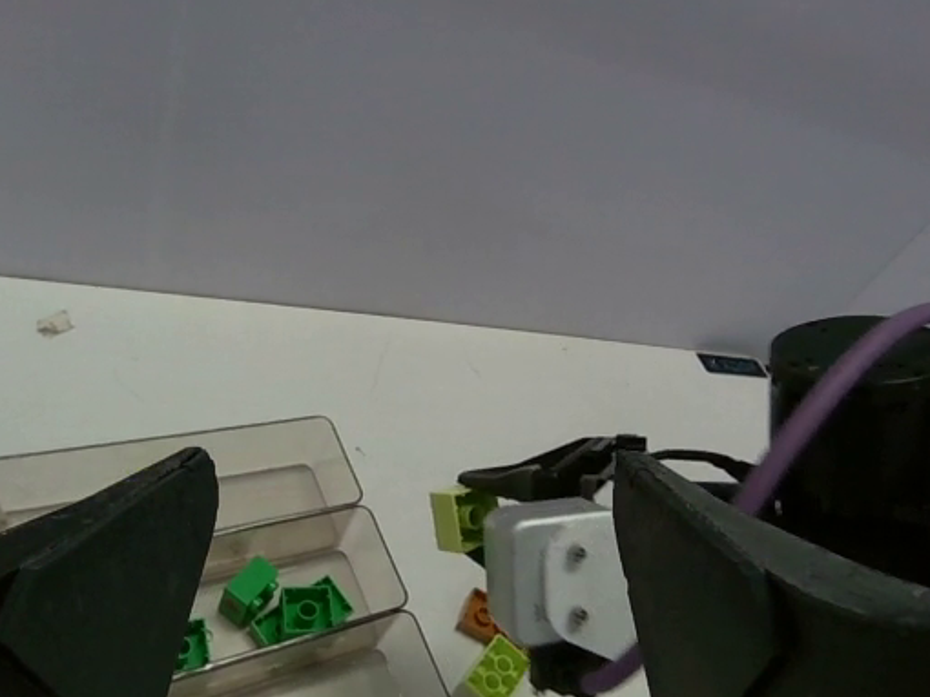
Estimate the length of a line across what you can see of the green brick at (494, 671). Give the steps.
True span: about 3.1 cm
Edge pixels: (479, 660), (516, 687)
Span in pixels = sqrt((516 - 479)^2 + (687 - 660)^2) = 46 px
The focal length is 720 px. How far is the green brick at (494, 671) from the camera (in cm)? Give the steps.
Distance = focal length * true span / span in pixels = 720 * 3.1 / 46 = 48.5 cm
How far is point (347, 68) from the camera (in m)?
0.522
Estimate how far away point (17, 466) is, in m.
0.434
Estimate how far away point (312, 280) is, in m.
0.669
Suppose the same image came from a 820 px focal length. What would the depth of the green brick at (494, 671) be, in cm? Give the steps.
Distance = focal length * true span / span in pixels = 820 * 3.1 / 46 = 55.3 cm
